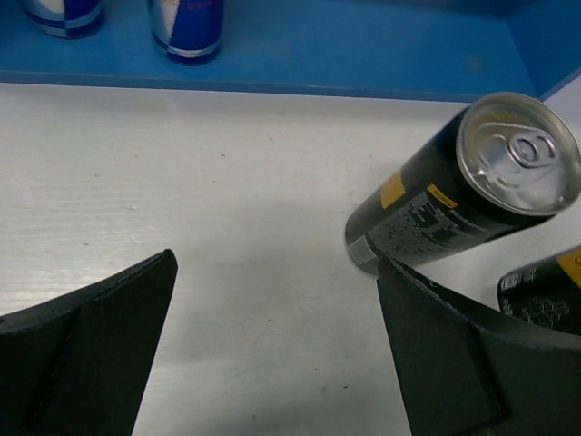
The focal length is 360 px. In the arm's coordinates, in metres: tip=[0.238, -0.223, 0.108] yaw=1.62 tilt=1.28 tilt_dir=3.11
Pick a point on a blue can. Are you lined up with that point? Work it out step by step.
Blue can: at (186, 26)
Going straight down, the gripper lands at: (240, 299)
Gap right in the picture ≈ -0.057 m
Gap up in the picture ≈ 0.171 m
Picture right, in the arm's axes = (cos(yaw), sin(yaw)) = (cos(1.62), sin(1.62)) = (-0.049, 0.999)
Picture up, in the arm's axes = (-sin(yaw), cos(yaw)) = (-0.999, -0.049)
Move = gap right · picture right + gap up · picture up = -0.057 · (-0.049, 0.999) + 0.171 · (-0.999, -0.049) = (-0.168, -0.065) m
Goal = tip + move = (0.238, -0.223) + (-0.168, -0.065) = (0.070, -0.288) m
Length of the move = √((-0.168)² + (-0.065)²) = 0.180 m
Lined up (within 0.02 m)? 0.180 ≥ 0.02, so no
